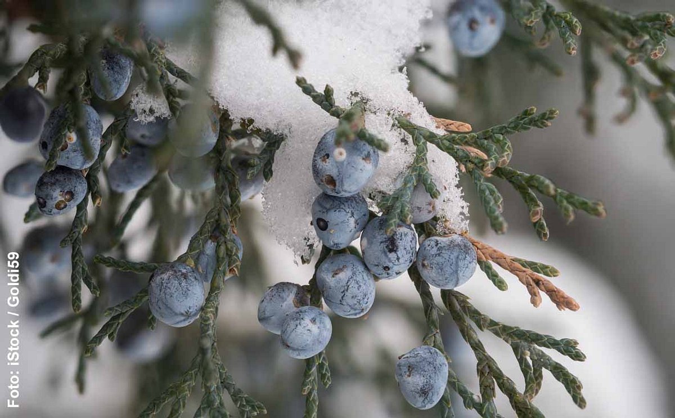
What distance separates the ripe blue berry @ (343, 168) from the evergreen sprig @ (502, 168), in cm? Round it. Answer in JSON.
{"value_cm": 2}
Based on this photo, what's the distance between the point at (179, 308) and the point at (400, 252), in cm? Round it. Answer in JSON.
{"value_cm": 2}
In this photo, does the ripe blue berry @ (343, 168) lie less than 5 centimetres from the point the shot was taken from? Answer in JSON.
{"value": false}
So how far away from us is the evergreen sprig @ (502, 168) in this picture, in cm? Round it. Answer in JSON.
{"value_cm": 9}
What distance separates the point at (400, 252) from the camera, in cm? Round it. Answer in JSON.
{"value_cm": 8}
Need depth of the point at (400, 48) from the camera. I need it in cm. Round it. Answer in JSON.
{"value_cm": 11}
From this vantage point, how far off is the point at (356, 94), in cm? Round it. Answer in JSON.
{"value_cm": 10}
